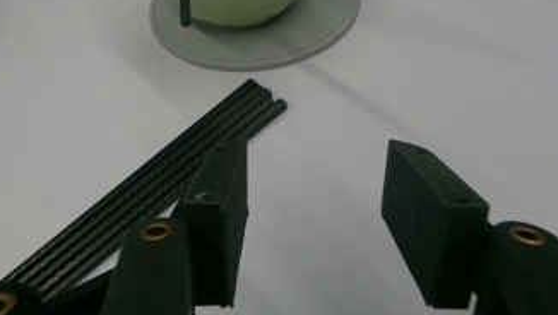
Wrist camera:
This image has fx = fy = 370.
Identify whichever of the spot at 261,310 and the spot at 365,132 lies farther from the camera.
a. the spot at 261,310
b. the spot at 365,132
b
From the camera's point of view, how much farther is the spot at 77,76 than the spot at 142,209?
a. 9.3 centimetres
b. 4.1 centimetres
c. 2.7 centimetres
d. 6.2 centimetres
d
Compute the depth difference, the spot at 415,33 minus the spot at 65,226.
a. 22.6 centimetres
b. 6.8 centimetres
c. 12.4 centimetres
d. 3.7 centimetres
b
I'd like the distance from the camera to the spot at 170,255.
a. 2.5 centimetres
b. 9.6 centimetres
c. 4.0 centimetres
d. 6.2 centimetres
d
